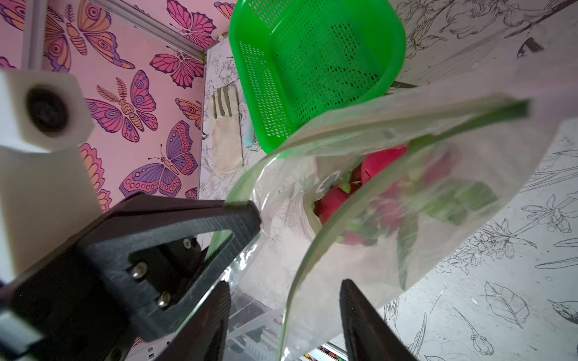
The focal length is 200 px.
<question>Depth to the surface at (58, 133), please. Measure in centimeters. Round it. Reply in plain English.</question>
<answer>The camera sees the surface at (58, 133) at a depth of 9cm.</answer>
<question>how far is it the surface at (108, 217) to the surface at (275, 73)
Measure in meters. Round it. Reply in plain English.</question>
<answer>The straight-line distance between the surface at (108, 217) and the surface at (275, 73) is 0.47m.</answer>
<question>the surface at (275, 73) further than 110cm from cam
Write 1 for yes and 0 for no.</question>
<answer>0</answer>
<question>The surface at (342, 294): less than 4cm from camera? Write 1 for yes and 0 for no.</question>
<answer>0</answer>
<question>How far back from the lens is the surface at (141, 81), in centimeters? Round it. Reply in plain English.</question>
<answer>Measured from the camera, the surface at (141, 81) is 64cm away.</answer>
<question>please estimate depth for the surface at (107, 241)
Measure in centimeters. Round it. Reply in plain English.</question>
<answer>Seen from the camera, the surface at (107, 241) lies at a depth of 9cm.</answer>
